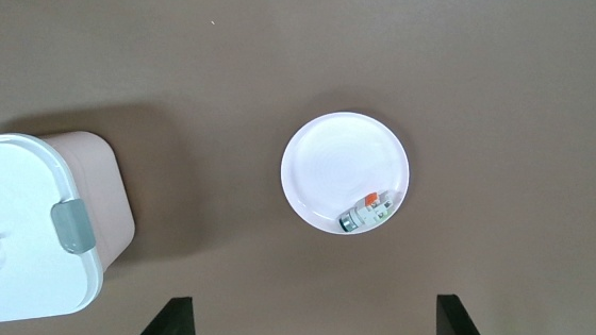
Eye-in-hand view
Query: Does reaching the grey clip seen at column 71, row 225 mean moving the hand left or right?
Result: Left.
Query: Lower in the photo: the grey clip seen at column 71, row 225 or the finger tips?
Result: The finger tips.
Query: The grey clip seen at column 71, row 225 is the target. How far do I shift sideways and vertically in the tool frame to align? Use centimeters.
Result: 30.8 cm to the left, 6.3 cm down.
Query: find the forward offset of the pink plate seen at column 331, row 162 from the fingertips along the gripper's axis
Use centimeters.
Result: 44.1 cm.
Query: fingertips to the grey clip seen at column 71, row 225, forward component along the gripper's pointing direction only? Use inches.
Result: 12.6 in.
